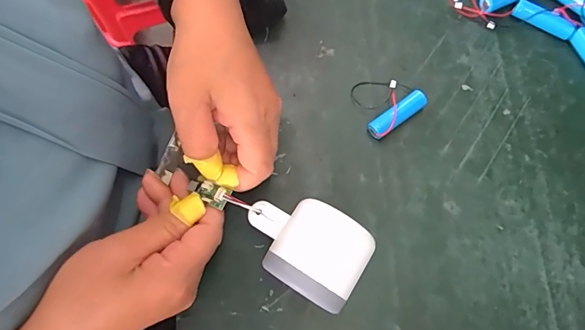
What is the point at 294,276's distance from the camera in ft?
0.807

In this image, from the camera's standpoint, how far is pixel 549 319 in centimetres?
29.3

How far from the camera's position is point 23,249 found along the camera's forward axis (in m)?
0.241

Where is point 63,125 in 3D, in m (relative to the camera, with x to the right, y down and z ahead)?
(-0.143, -0.025, 0.261)

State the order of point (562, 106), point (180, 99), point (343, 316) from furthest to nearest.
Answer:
point (562, 106)
point (343, 316)
point (180, 99)

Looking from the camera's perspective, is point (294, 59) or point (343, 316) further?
point (294, 59)

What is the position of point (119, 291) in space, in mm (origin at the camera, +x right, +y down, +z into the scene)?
(-98, 71, 239)

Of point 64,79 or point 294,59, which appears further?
point 294,59

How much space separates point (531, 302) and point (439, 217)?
3.41 inches

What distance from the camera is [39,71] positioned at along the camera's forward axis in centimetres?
24.4

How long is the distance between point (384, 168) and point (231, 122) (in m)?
0.128

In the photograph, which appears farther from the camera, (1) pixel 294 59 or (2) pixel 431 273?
(1) pixel 294 59

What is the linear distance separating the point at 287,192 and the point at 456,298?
0.474ft

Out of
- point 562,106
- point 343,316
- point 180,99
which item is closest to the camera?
point 180,99

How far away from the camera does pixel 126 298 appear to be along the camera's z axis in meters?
0.240

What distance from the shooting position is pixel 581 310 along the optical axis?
0.294 metres

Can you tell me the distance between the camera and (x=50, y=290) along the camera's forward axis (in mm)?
239

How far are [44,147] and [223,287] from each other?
14.7 centimetres

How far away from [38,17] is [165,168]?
0.414ft

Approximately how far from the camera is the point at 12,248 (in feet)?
0.772

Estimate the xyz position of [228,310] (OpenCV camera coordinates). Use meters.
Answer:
(-0.045, 0.102, 0.295)

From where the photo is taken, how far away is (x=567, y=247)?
30.3 centimetres

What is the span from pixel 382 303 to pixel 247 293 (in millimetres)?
97
